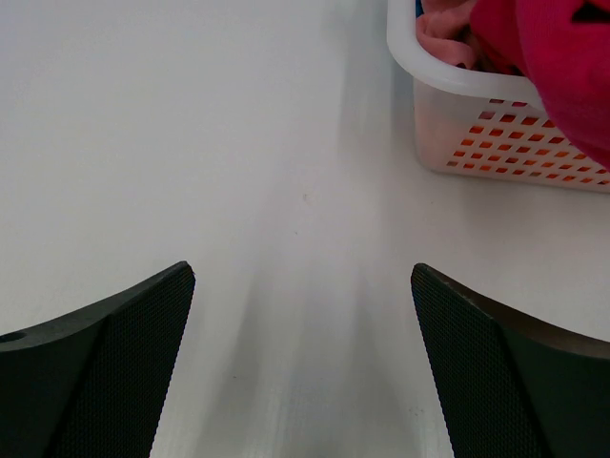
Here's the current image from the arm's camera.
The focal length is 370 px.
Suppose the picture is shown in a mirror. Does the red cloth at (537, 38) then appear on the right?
No.

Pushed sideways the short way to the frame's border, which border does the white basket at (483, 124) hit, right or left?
Right.

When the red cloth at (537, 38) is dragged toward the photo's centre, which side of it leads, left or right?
Left.

